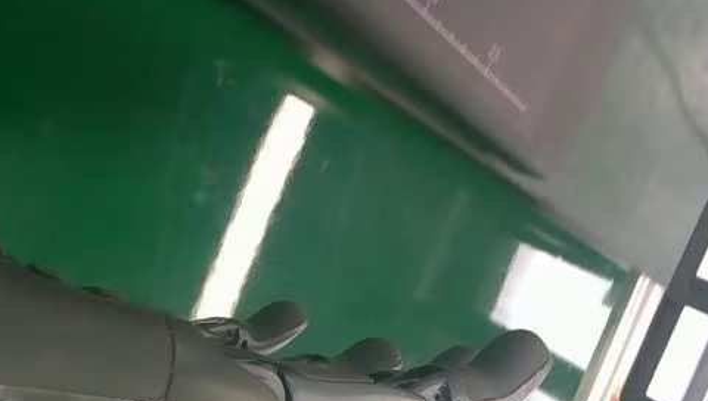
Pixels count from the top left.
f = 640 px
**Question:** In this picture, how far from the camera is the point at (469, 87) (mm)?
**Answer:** approximately 266 millimeters

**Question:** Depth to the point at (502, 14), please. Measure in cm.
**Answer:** approximately 26.5 centimeters

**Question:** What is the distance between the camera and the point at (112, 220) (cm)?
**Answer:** approximately 25.7 centimeters

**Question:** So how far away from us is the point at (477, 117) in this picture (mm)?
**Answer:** approximately 280 millimeters

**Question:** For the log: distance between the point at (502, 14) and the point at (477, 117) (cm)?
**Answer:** approximately 4.5 centimeters

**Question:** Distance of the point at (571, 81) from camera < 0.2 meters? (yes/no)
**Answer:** no

